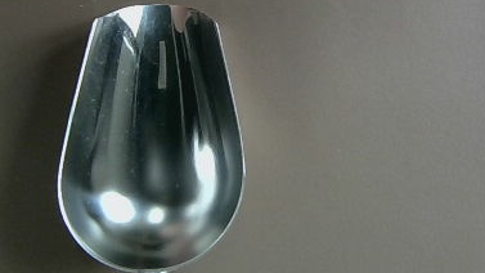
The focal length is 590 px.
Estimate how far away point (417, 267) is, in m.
0.37
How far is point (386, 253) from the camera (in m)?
0.37
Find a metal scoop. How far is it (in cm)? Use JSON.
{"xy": [152, 166], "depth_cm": 33.3}
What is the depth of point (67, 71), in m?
0.35
